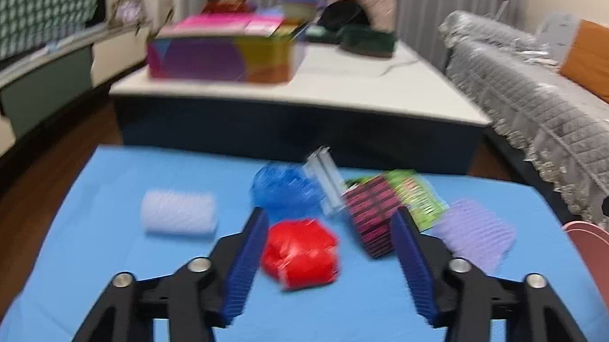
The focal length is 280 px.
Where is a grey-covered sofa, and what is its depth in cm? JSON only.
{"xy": [555, 101], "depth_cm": 68.8}
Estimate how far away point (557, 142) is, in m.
0.669
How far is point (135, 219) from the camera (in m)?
0.257
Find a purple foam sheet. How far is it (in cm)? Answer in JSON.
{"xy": [477, 238], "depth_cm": 27.1}
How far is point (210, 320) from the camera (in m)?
0.059
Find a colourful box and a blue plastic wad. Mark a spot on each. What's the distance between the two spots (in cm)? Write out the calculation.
Colourful box: at (224, 52), depth ≈ 34.3 cm
Blue plastic wad: at (282, 188), depth ≈ 27.5 cm
Difference in the image plane ≈ 19.6 cm
Depth difference = 34.3 - 27.5 = 6.8 cm
Straight-line distance = sqrt(difference in the image plane^2 + depth difference^2) = sqrt(19.6^2 + 6.8^2) = 20.7 cm
